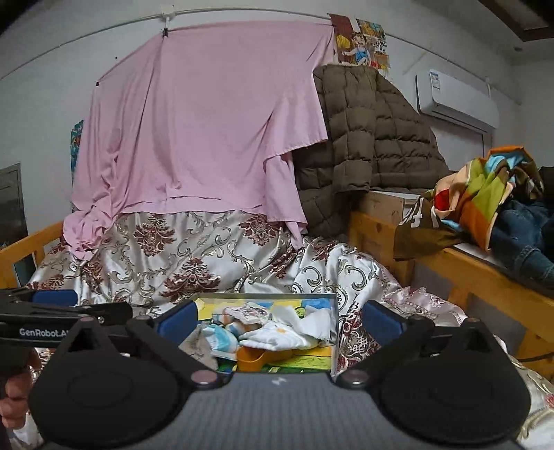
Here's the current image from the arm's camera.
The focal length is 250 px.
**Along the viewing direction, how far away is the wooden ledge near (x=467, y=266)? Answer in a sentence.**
The wooden ledge near (x=467, y=266) sits 367 millimeters from the camera.

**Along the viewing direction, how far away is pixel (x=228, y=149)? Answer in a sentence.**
Pixel (x=228, y=149) sits 1102 millimeters from the camera.

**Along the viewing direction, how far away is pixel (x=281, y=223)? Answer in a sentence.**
Pixel (x=281, y=223) sits 895 millimeters from the camera.

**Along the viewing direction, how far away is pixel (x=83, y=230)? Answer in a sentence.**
Pixel (x=83, y=230) sits 777 millimeters from the camera.

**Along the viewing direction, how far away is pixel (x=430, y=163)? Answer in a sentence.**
Pixel (x=430, y=163) sits 755 millimeters from the camera.

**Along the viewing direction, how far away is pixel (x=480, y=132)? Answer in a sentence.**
Pixel (x=480, y=132) sits 1405 millimeters from the camera.

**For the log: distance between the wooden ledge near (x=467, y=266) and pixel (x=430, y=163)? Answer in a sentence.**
In the real scene, the wooden ledge near (x=467, y=266) and pixel (x=430, y=163) are separated by 534 millimeters, point to point.

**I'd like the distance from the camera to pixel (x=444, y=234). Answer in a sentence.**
The distance from the camera to pixel (x=444, y=234) is 433 millimeters.

